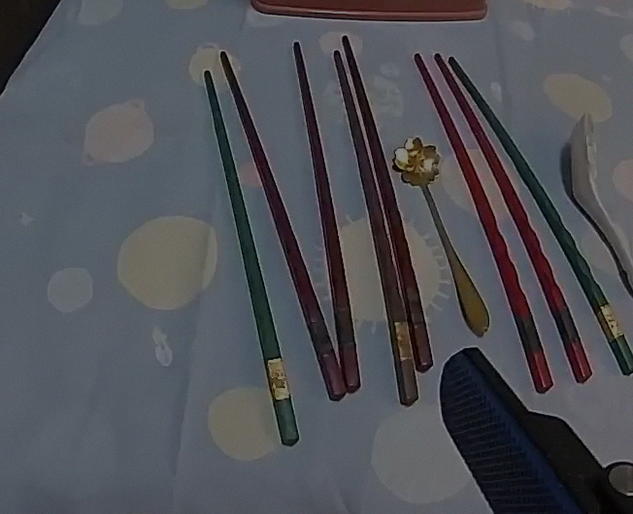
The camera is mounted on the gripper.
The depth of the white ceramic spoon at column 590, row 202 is 33.0 cm.
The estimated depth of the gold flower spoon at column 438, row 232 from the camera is 32.0 cm.
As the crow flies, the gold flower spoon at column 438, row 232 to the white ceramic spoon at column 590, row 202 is 10.0 cm.
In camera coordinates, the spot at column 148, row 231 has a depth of 30.2 cm.
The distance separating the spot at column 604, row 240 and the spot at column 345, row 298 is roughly 16.4 cm.
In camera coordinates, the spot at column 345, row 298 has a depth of 28.9 cm.
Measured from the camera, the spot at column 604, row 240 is 32.6 cm away.
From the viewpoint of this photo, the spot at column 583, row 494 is 7.6 cm away.
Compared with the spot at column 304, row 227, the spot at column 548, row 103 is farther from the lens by 6.9 cm.
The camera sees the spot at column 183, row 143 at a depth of 33.6 cm.
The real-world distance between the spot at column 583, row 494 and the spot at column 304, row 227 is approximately 24.6 cm.
